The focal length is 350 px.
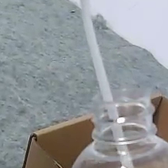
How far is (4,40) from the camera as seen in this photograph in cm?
44.6

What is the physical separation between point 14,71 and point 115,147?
0.973ft

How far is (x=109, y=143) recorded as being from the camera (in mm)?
119

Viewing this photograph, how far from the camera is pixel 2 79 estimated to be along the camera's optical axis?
1.248 ft

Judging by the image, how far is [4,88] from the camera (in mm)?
370

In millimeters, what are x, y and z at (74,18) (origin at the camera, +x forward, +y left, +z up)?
(562, 14, 102)

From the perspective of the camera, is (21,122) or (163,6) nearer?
(21,122)

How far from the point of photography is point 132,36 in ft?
1.857

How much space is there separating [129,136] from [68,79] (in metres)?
0.297

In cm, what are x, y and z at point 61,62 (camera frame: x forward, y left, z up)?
(43.8, 2.6, 2.6)

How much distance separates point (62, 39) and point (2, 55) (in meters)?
0.101

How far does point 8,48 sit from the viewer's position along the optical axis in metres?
0.434

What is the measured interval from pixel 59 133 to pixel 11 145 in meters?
0.056

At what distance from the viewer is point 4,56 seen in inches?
16.42

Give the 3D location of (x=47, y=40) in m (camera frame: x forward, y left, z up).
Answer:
(0.475, 0.047, 0.056)

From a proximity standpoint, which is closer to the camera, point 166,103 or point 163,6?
point 166,103

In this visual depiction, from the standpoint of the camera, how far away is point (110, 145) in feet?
0.391

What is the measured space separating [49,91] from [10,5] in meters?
0.199

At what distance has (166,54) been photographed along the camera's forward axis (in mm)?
532
